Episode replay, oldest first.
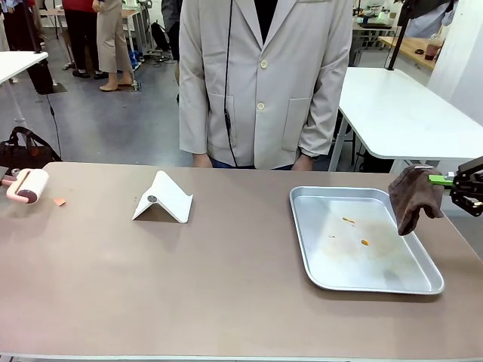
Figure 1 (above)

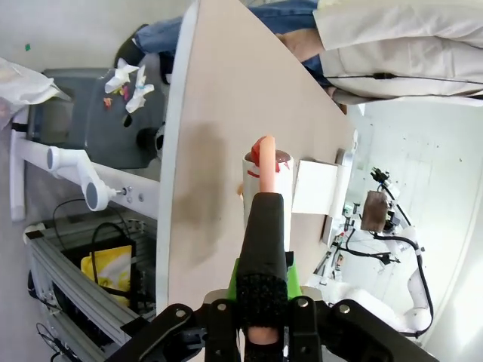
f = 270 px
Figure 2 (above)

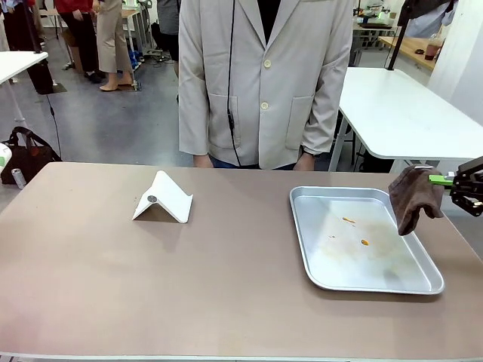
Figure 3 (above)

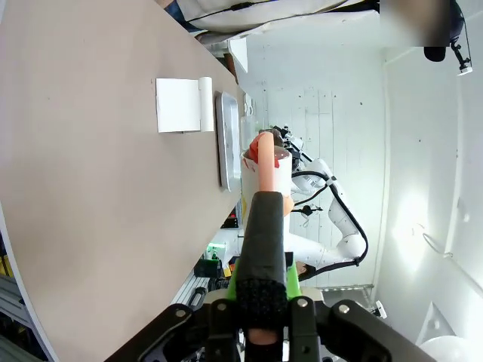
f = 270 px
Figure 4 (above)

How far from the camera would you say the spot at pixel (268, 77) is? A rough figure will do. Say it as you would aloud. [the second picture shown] Thirty-two centimetres.
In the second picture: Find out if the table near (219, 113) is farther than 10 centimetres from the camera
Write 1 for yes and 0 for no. 1
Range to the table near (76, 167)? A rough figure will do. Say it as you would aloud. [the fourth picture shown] Twenty-seven centimetres.
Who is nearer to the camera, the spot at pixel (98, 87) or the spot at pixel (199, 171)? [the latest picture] The spot at pixel (98, 87).
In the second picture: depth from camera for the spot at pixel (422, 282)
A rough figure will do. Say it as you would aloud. One hundred one centimetres.
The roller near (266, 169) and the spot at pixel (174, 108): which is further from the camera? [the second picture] The spot at pixel (174, 108).
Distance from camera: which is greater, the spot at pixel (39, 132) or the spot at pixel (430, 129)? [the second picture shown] The spot at pixel (430, 129).
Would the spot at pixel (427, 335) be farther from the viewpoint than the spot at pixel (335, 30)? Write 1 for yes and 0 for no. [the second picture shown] 1
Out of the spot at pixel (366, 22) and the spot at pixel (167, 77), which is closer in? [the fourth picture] The spot at pixel (167, 77).
